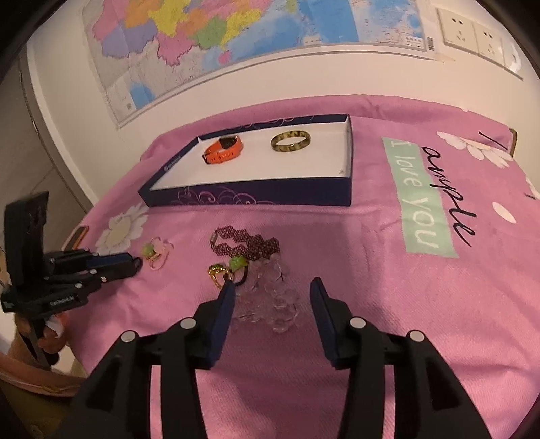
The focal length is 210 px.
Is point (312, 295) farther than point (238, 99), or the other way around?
point (238, 99)

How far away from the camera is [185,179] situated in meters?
0.307

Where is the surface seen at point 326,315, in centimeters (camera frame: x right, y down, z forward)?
(2.4, 3.5, 8.2)

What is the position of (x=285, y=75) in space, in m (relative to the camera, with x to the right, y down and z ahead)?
(0.029, -0.321, 0.329)

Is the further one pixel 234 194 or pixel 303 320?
pixel 234 194

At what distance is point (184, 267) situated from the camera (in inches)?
7.11

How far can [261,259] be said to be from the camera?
0.165 meters

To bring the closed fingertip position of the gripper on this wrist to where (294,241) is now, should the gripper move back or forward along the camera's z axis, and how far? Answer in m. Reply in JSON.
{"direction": "forward", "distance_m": 0.039}

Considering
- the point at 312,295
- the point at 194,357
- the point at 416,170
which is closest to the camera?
the point at 194,357

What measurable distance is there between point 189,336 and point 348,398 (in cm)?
6.0

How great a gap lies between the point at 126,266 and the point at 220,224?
11.5cm

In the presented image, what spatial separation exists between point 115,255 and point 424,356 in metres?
0.269

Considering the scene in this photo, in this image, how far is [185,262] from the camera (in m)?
0.185

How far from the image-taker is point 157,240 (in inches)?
8.67

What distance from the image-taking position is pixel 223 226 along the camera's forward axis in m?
0.205

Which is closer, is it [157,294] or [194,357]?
[194,357]

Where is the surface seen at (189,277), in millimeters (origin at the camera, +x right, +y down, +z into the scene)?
(-73, 39, 171)

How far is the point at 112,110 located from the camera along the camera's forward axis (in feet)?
1.574

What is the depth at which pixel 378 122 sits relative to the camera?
0.894ft

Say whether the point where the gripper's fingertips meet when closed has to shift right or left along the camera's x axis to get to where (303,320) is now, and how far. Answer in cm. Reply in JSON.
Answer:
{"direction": "right", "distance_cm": 1.9}

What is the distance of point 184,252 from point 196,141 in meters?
0.284

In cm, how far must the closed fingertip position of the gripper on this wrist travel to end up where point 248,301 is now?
2.5

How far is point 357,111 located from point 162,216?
1.253ft

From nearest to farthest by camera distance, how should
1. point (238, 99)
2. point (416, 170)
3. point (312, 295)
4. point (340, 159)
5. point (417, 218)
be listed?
point (312, 295) < point (417, 218) < point (416, 170) < point (340, 159) < point (238, 99)

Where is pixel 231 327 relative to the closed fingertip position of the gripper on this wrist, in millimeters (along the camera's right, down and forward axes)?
(-28, 28, 1)

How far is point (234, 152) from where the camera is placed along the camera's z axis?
0.991 ft
